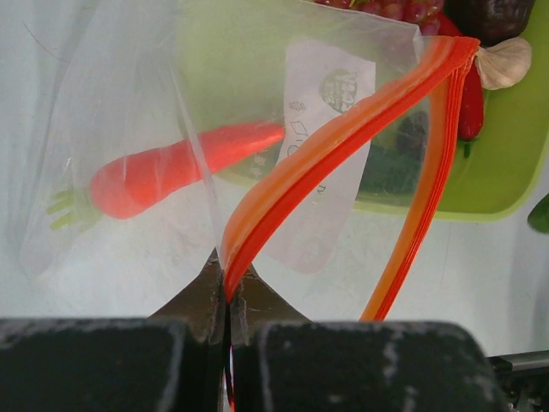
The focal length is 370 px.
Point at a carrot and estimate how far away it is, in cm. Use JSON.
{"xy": [144, 169], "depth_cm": 32.0}
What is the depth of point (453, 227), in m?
0.430
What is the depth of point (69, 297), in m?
0.320
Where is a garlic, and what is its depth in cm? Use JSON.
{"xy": [503, 60], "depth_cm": 35.5}
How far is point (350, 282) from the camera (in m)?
0.397
